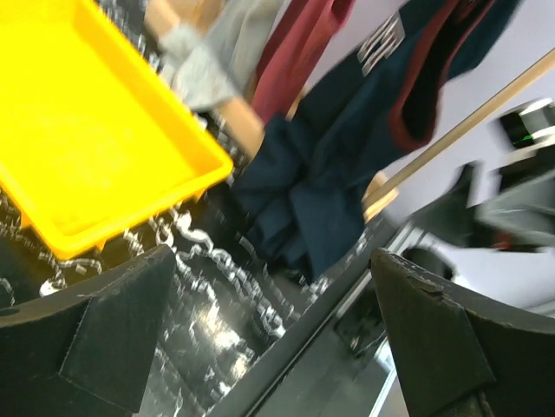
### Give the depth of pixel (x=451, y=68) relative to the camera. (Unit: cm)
43.3 centimetres

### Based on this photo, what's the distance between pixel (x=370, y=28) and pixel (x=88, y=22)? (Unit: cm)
52.0 centimetres

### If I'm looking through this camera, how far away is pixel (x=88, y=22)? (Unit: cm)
50.4 centimetres

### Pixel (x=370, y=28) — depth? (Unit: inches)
27.2 inches

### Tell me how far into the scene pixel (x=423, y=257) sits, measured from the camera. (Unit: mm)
465 millimetres

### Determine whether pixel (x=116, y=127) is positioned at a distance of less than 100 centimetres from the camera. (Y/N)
Y

